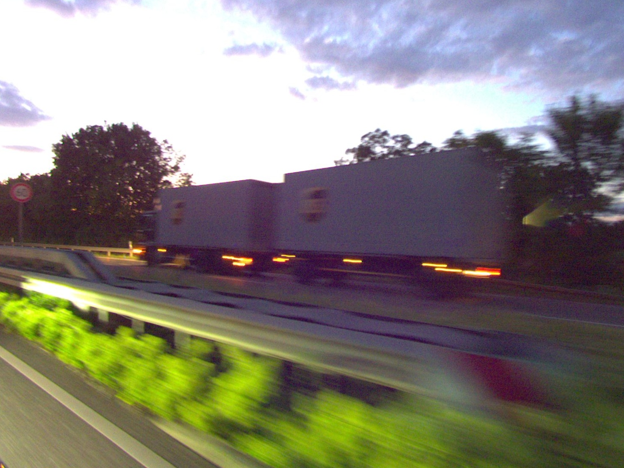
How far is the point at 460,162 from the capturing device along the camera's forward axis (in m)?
10.9

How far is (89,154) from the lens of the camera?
3732 centimetres

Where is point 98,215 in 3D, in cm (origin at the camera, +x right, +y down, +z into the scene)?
(-2052, -175, 4069)

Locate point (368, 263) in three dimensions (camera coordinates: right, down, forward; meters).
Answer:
(1.80, 0.92, 13.67)

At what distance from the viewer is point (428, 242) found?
37.5ft

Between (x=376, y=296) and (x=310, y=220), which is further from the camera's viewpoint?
(x=310, y=220)

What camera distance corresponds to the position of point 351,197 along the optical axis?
1338 centimetres

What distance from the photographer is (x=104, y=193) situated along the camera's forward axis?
3447cm

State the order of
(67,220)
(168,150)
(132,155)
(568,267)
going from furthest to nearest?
(67,220), (168,150), (132,155), (568,267)

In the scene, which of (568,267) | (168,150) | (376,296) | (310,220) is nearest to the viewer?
(376,296)

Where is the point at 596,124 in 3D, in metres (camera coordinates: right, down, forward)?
(9.58, -3.57, 14.36)

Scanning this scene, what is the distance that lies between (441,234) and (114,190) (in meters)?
31.2

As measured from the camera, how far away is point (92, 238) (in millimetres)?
41938

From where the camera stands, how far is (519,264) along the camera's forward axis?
38.3 ft

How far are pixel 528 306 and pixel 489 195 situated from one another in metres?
2.82

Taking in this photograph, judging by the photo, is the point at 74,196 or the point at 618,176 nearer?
the point at 618,176

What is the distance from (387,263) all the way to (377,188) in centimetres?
222

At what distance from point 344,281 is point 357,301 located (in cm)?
521

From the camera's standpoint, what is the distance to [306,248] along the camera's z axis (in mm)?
14708

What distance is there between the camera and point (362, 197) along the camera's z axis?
13086 millimetres

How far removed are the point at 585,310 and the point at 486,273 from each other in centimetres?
232

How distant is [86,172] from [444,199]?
1410 inches

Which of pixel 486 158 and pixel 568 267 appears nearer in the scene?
pixel 486 158
